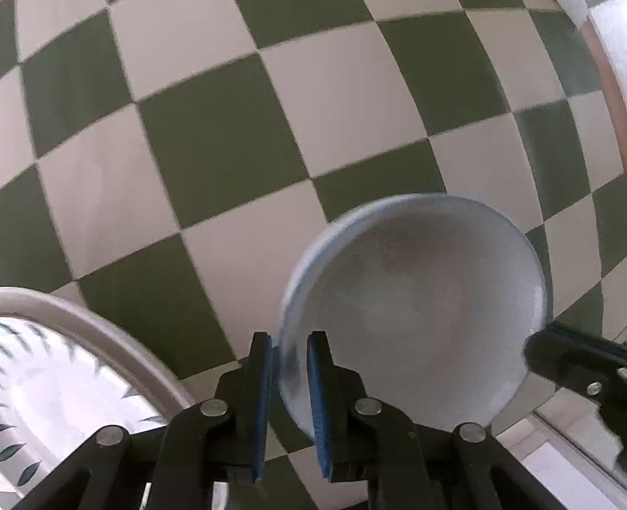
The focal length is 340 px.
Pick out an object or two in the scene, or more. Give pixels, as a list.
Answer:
- blue-rimmed white bowl (416,313)

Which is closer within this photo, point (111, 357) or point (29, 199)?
point (111, 357)

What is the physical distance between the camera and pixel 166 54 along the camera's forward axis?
0.518ft

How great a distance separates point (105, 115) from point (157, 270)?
0.318 ft

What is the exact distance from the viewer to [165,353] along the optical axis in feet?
0.597

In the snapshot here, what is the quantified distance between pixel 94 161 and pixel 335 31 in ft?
0.525

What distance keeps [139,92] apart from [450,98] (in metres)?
0.186

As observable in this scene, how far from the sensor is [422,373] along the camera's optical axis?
15.3 cm

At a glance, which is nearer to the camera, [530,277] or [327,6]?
[530,277]

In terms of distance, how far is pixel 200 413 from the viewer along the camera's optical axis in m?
0.074

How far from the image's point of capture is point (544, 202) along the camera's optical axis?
0.205m

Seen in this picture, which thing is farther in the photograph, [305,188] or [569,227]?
[569,227]

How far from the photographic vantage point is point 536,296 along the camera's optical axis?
0.402ft

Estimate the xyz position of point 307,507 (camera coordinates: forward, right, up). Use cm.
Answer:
(21.2, -0.1, -19.6)

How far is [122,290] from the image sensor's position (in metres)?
0.173

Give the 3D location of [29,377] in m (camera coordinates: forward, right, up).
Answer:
(0.146, -0.174, -0.077)

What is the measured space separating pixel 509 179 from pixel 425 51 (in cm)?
9.9

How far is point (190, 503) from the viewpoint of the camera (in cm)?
4.7
